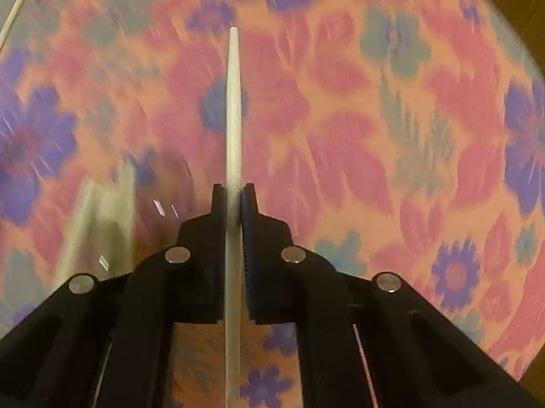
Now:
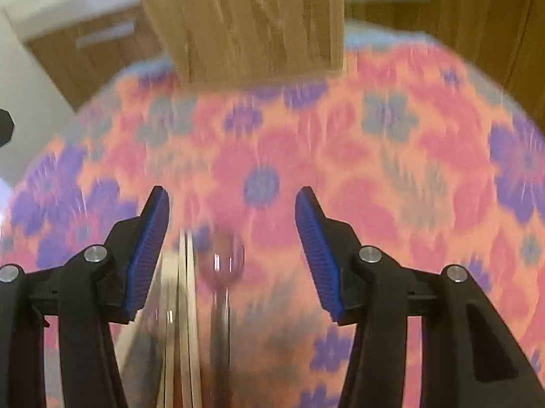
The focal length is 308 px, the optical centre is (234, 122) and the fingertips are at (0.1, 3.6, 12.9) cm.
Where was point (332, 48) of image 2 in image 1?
out of view
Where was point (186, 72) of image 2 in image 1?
out of view
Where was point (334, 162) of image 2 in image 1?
[321, 86]
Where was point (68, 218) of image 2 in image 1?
[5, 136]
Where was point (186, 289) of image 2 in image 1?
[124, 230]
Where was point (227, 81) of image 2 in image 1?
out of view
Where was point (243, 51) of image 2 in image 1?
out of view
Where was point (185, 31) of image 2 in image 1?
out of view
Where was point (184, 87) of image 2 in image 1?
out of view
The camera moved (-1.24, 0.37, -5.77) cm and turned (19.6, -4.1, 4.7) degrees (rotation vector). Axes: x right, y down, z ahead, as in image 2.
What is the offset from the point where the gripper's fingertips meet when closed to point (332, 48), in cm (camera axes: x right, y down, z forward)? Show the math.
Match in image 1: out of view, so can't triangulate
Depth by eye ≈ 28.4 cm
Right of the camera ≈ 9.6 cm
Down from the camera ≈ -7.2 cm
Offset = (right, down, depth) − fingertips = (9.6, -7.2, 28.4) − (0.1, 3.6, 12.9) = (9.5, -10.8, 15.5) cm
Between the fingers? no
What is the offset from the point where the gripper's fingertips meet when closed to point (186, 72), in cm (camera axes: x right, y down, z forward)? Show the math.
Match in image 1: out of view, so can't triangulate
Depth by eye ≈ 32.7 cm
Right of the camera = (x − centre x) × depth / focal length = (186 − 234) × 32.7 / 308 = -5.1 cm
Down from the camera = (y − centre y) × depth / focal length = (72 − 122) × 32.7 / 308 = -5.3 cm
Offset = (right, down, depth) − fingertips = (-5.1, -5.3, 32.7) − (0.1, 3.6, 12.9) = (-5.2, -8.9, 19.8) cm
Between the fingers? no
